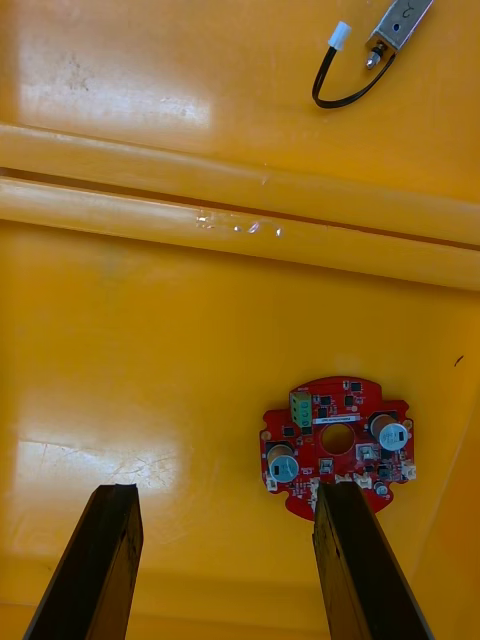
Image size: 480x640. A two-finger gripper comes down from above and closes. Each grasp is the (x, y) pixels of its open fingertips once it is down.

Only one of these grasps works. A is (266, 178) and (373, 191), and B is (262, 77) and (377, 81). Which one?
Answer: B

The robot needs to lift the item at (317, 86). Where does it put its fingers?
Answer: [[285, 81], [355, 76]]

